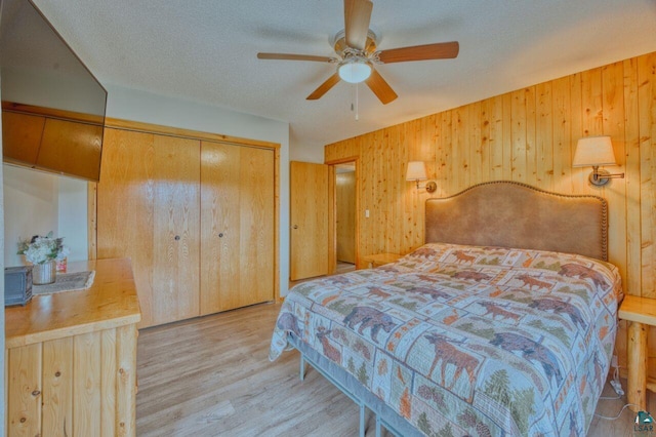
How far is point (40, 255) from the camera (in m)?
1.411
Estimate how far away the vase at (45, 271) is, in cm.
142.2
